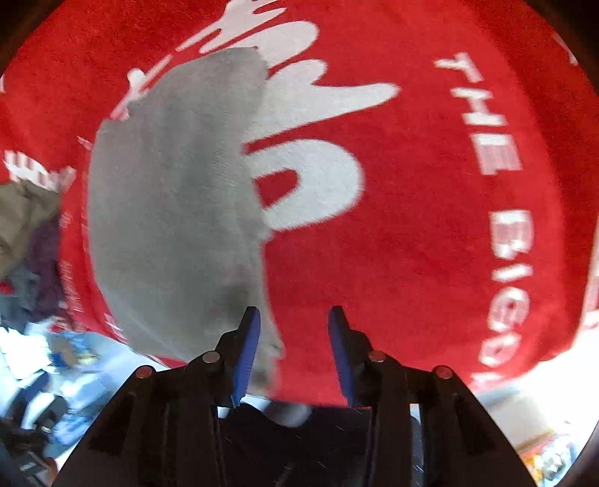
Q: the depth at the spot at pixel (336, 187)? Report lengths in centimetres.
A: approx. 13.7 centimetres
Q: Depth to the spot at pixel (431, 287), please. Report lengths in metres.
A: approx. 0.128 metres
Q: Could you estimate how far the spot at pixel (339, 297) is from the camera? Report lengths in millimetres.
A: approx. 151 millimetres
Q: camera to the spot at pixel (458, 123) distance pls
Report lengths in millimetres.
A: approx. 104 millimetres
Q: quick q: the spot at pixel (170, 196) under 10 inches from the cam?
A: yes
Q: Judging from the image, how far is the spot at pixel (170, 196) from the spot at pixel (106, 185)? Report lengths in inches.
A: approx. 4.1 inches
